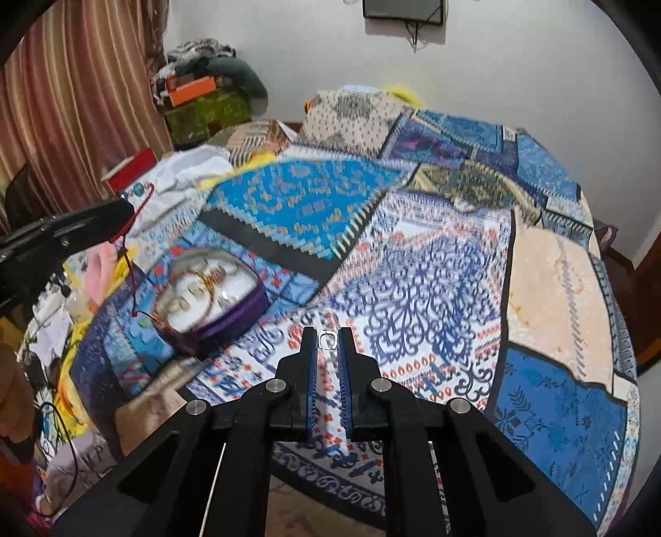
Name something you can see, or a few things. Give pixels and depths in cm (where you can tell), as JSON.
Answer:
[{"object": "small silver ring", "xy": [327, 340]}, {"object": "patterned bedspread", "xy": [412, 264], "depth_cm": 18.7}, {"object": "round purple jewelry box", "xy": [219, 294], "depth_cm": 20.4}, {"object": "striped curtain", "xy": [74, 103]}]

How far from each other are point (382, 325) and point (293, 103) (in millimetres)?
1692

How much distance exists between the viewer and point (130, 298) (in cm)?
24.4

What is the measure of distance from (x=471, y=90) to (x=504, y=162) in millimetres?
852

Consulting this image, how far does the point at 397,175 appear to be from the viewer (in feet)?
1.290

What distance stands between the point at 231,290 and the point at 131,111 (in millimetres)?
1832

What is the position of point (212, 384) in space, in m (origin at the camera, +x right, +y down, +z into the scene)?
(-0.066, 0.067, 0.133)

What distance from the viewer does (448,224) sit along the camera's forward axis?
0.810 feet

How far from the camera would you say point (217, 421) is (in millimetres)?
63

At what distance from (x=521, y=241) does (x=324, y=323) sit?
0.222 m

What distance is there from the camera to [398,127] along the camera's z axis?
519 millimetres

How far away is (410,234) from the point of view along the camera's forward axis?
262 millimetres

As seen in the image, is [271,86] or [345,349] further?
[271,86]

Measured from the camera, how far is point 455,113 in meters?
1.034

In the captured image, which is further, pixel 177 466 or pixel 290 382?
pixel 290 382

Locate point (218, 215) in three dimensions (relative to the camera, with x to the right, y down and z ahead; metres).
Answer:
(-0.129, -0.073, 0.295)

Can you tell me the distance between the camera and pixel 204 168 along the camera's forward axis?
2.517 ft

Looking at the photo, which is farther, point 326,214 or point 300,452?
point 326,214
